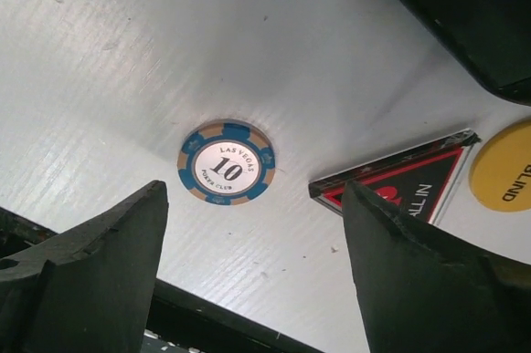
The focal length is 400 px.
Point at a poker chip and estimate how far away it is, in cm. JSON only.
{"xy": [228, 153], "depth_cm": 16.0}
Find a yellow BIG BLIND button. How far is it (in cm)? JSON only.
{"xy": [528, 162], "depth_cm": 16.6}
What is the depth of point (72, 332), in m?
0.072
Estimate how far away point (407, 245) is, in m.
0.086
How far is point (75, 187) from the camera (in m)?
0.168
